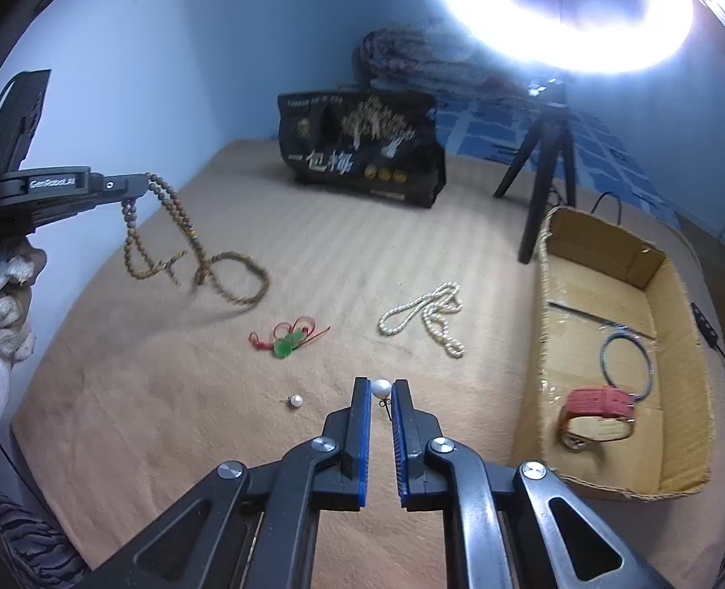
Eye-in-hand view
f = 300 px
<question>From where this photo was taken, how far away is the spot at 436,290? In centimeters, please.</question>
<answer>Maybe 27.4 cm.</answer>
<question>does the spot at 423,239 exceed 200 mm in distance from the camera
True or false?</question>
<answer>true</answer>
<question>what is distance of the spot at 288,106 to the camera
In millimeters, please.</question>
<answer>Its depth is about 359 mm.</answer>
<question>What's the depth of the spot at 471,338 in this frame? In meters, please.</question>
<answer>It's 0.237 m away.</answer>
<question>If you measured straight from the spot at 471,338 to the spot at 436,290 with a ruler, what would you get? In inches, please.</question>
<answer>approx 2.3 in</answer>
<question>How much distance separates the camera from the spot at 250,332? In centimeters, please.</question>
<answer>The camera is 26.3 cm from the spot at 250,332.</answer>
